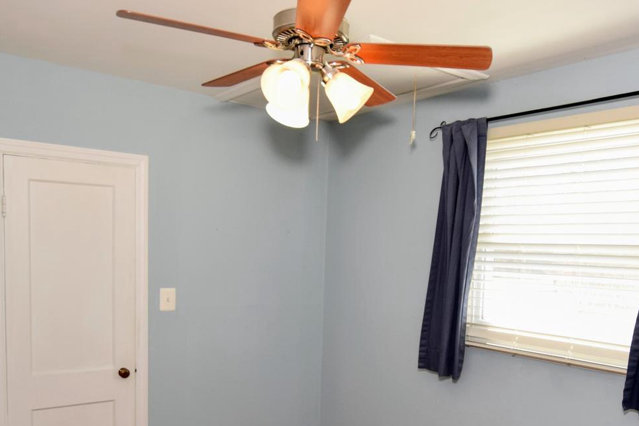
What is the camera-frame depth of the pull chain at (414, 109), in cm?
330.0
